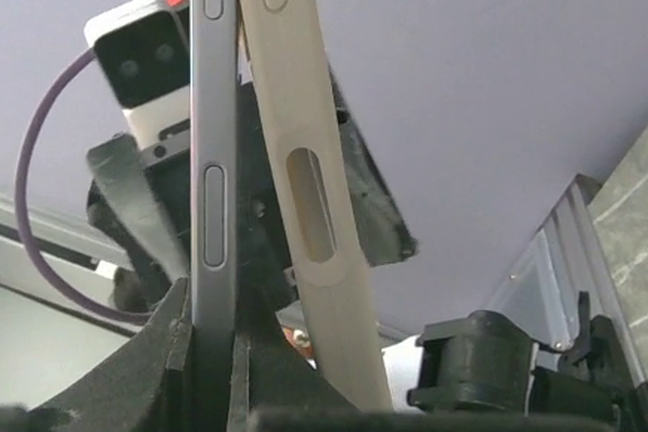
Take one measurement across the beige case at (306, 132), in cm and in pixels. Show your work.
Actual span ≈ 1.2 cm
Endpoints: (266, 140), (337, 127)
Span in the image = √((337 − 266)² + (140 − 127)²) = 72 px
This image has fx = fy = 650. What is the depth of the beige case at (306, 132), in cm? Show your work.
Depth = focal length × actual span ÷ span in the image = 650 × 1.2 ÷ 72 = 10.8 cm
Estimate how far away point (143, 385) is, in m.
0.086
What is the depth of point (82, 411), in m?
0.075
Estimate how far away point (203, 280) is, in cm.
10.8
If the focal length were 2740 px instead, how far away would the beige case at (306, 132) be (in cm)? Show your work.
Depth = focal length × actual span ÷ span in the image = 2740 × 1.2 ÷ 72 = 45.7 cm
